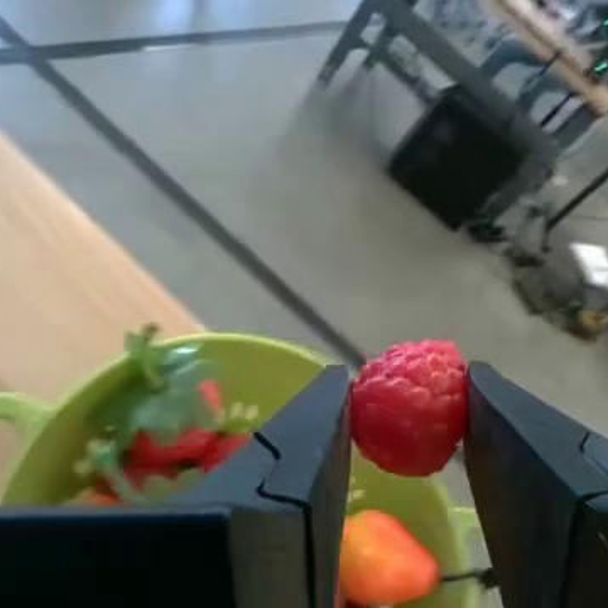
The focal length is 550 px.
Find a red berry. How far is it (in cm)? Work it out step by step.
Pixel: (409, 387)
Edge pixels: (408, 343), (408, 475)
Size in the image = 475 - 343 = 132 px
Physical size: about 2.4 cm
Depth = focal length * physical size / size in the image = 550 * 2.4 / 132 = 10.0 cm
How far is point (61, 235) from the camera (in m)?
0.27
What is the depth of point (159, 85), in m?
2.14
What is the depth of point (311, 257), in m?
2.02
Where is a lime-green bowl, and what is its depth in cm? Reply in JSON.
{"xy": [267, 369], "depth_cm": 20.9}
